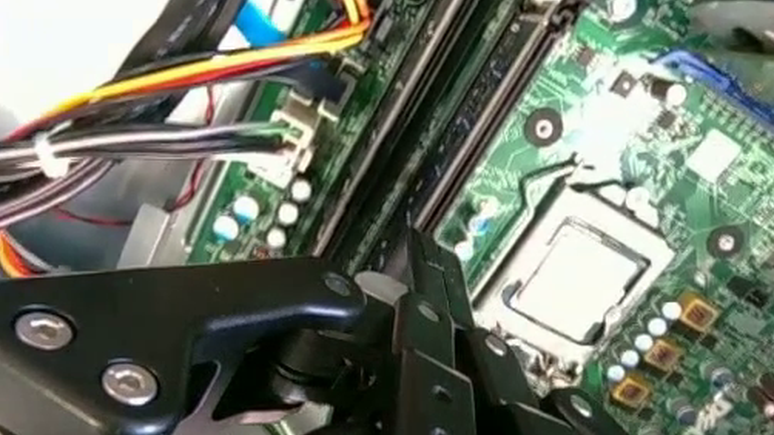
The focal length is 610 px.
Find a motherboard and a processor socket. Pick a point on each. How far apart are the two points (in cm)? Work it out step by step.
Motherboard: pixel (628, 133), depth ~ 18.8 cm
Processor socket: pixel (583, 264), depth ~ 20.3 cm
Gap across the image ~ 4.1 cm
Depth gap = 20.3 - 18.8 = 1.5 cm
Distance = sqrt(gap across the image**2 + depth gap**2) = sqrt(4.1**2 + 1.5**2) = 4.4 cm
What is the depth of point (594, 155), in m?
0.192
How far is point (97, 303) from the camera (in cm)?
8.3
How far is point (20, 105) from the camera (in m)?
0.205
